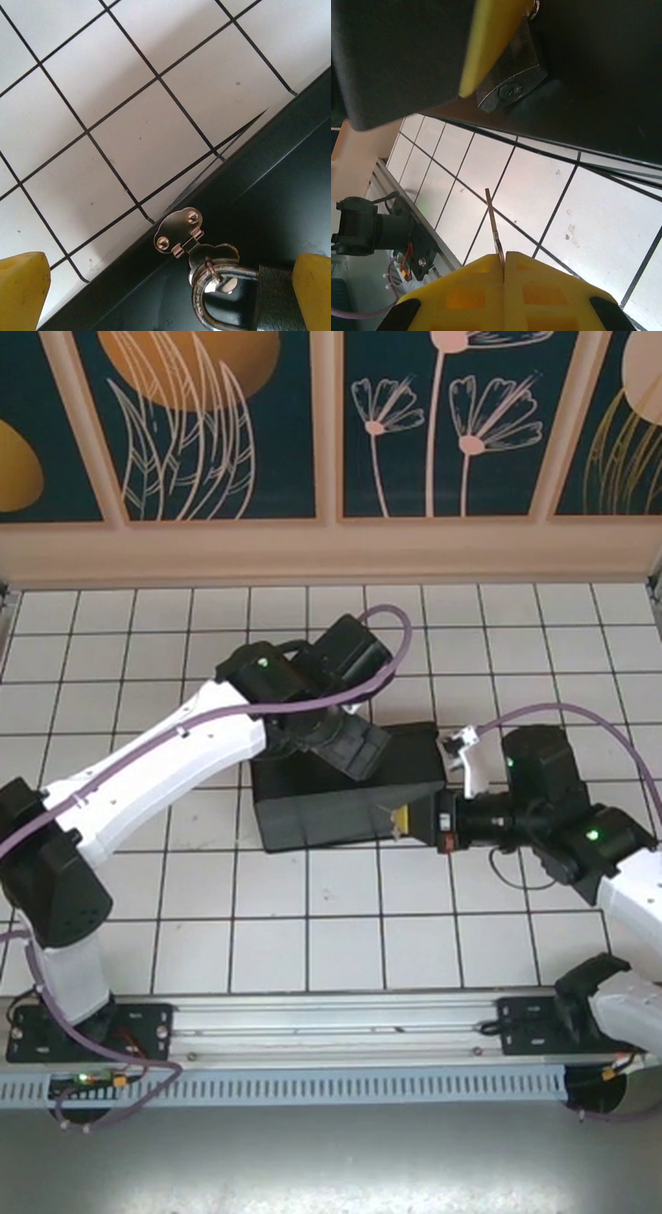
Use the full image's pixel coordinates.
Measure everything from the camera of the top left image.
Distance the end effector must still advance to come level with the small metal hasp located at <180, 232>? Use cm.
The small metal hasp located at <180, 232> is 2.2 centimetres ahead.
